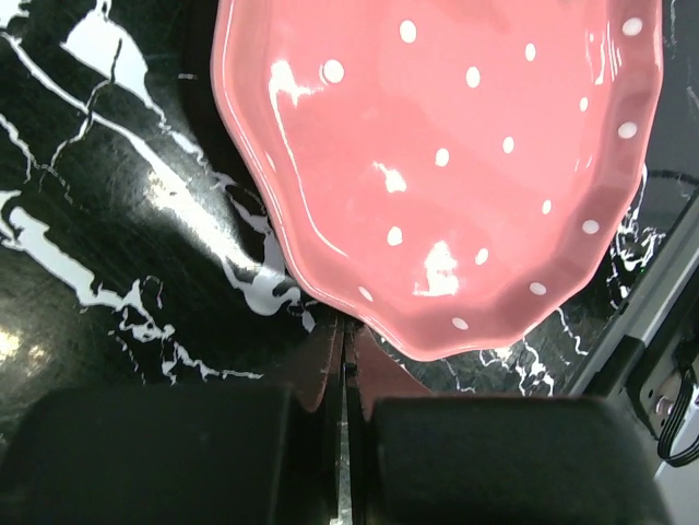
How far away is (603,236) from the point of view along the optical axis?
186 mm

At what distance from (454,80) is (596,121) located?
0.283ft

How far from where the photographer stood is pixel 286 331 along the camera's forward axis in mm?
145

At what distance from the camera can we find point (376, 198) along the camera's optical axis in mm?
143

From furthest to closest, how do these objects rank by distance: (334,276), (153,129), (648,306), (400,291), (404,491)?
1. (648,306)
2. (400,291)
3. (334,276)
4. (153,129)
5. (404,491)

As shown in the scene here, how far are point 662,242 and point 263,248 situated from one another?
26.6 cm

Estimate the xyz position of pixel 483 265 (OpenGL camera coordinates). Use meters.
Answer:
(0.054, 0.001, -0.174)

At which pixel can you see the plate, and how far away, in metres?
(459, 153), 0.156 metres

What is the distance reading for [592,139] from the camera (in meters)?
0.192

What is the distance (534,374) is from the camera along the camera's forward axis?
0.738 ft

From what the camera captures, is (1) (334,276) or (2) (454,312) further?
(2) (454,312)

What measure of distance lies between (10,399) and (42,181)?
0.185ft

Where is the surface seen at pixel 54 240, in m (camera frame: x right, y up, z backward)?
(-0.075, 0.007, -0.106)

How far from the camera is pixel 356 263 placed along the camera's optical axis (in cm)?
14.4

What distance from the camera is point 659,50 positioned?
0.181m

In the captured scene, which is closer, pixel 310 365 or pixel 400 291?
pixel 310 365

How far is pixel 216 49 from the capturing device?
102 millimetres

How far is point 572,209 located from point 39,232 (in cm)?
20.1
